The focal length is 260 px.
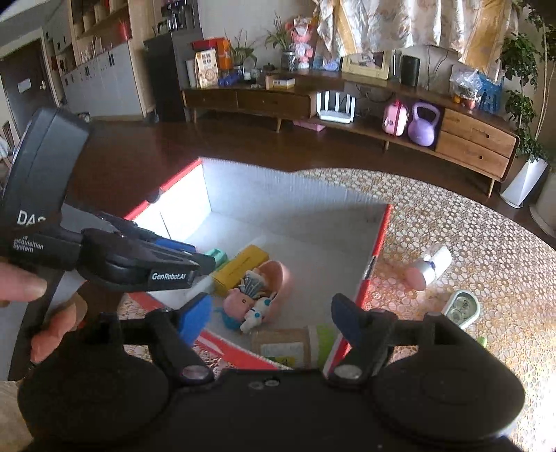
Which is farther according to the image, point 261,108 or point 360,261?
point 261,108

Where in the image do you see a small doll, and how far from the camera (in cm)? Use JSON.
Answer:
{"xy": [243, 303], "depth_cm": 28.0}

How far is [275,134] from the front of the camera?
1.810 meters

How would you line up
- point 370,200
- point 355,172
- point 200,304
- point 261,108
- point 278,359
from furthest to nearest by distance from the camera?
1. point 261,108
2. point 355,172
3. point 370,200
4. point 278,359
5. point 200,304

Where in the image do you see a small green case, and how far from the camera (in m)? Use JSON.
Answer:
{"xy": [462, 308], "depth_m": 0.264}

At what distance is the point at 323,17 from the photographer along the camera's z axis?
118.7 cm

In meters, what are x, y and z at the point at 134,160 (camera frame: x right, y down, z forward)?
(-1.080, -0.596, 1.753)

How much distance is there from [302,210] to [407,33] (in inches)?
60.34

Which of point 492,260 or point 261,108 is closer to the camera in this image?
point 492,260

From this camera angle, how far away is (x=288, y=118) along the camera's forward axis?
5.435ft

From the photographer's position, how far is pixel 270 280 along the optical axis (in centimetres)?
29.3

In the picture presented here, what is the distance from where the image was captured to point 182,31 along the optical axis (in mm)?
1578

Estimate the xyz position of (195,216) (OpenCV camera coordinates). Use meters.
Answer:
(-0.123, -0.034, 0.402)

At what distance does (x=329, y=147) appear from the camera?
1636mm

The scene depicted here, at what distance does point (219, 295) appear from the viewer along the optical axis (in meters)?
0.313

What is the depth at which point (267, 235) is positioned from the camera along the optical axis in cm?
39.0

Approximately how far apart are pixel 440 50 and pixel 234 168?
1.714 meters

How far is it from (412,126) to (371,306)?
1.421m

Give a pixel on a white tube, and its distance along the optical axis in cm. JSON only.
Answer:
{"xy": [431, 264], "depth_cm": 29.1}

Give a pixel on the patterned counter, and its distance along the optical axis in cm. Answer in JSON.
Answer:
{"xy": [487, 250], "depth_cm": 34.3}

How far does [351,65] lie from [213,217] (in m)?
1.637
